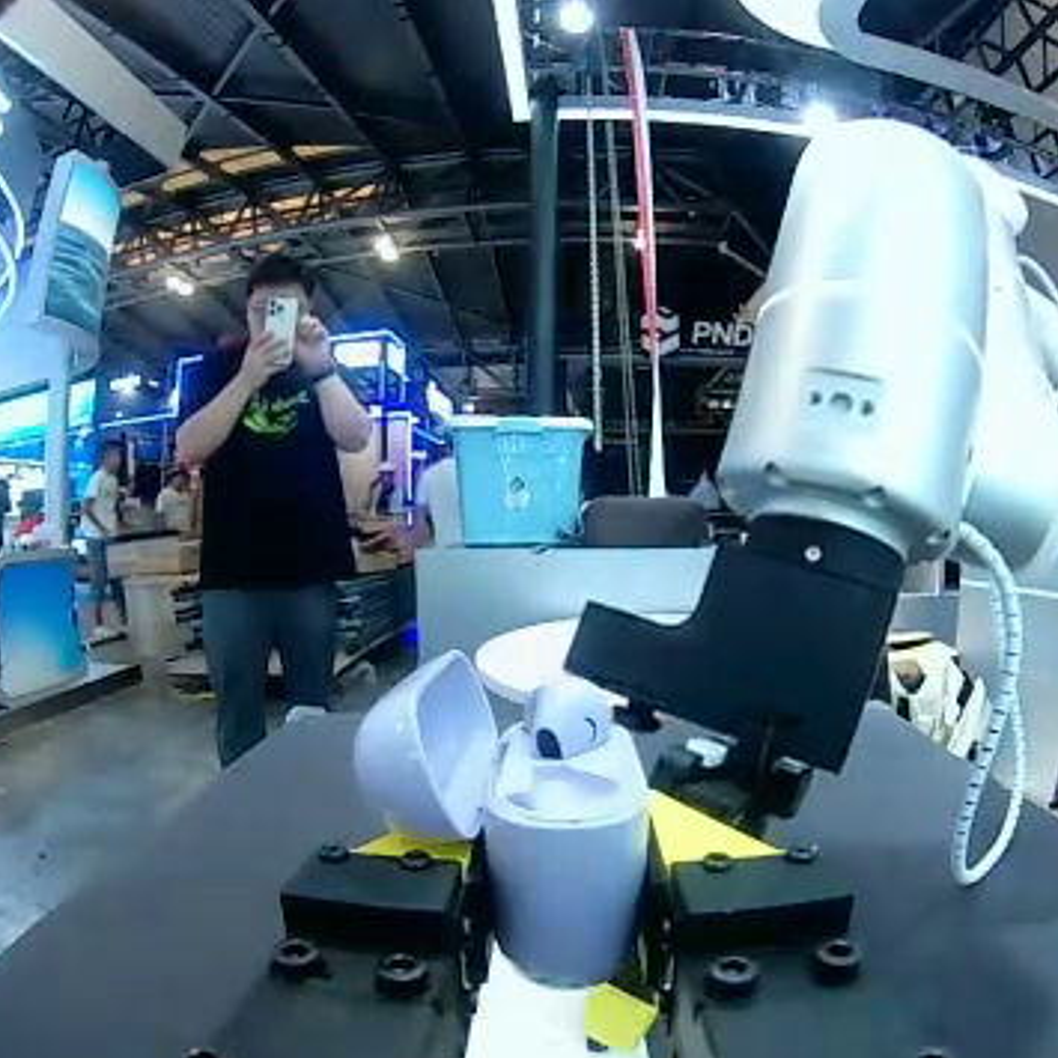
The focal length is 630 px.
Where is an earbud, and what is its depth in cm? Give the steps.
Position in the image: (567, 710)
Opposite edges: (529, 730), (608, 703)
Size in pixels = sqrt((608 - 529)^2 + (730 - 703)^2) = 83 px
Real size: about 1.4 cm
Depth = focal length * real size / size in pixels = 630 * 1.4 / 83 = 10.6 cm
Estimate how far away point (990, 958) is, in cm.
21.5
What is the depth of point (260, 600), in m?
1.378
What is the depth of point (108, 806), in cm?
154.1
